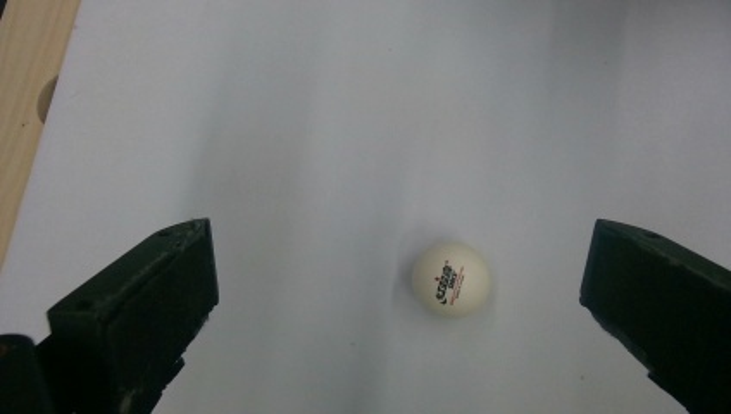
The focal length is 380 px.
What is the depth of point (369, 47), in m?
0.260
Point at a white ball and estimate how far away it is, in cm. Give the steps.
Location: (450, 276)
Edges: (412, 280), (488, 280)
Apparent size = 488 - 412 = 76 px
Real size ~ 3.8 cm
Distance from the camera = focal length * real size / apparent size = 380 * 3.8 / 76 = 19.0 cm
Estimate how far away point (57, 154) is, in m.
0.276
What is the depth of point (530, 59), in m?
0.242
